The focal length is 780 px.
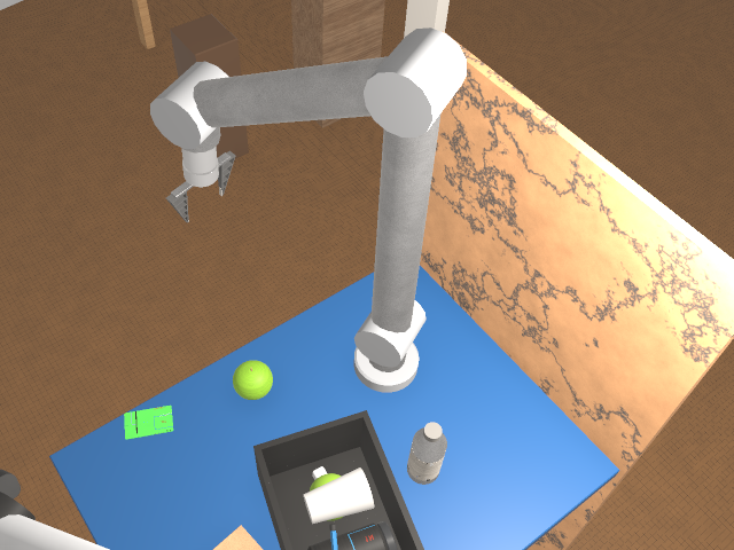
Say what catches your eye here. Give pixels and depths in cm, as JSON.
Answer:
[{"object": "card", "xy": [148, 422], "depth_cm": 142.5}, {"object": "cup", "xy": [340, 497], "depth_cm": 121.5}, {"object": "bottle", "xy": [427, 454], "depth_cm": 129.0}]

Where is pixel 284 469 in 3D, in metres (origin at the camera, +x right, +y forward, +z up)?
(-0.145, 1.371, -0.344)

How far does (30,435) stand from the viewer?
2220mm

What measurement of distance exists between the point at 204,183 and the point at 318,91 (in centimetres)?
38.7

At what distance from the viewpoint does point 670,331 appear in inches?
44.73

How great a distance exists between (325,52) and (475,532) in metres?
1.938

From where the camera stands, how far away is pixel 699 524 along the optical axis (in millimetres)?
2160

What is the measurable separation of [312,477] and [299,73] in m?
0.708

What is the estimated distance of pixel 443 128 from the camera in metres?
1.370

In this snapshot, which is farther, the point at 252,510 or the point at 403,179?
the point at 252,510

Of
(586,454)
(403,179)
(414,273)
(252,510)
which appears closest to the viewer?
(403,179)

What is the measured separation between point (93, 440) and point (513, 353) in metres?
0.807

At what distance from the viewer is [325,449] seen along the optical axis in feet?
4.489

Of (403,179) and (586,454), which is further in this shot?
(586,454)

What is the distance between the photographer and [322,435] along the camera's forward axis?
132.1 cm

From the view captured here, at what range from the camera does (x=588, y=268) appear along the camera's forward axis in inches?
48.07

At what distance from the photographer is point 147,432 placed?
55.60 inches

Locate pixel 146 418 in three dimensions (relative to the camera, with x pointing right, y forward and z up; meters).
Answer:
(-0.407, 1.429, -0.265)
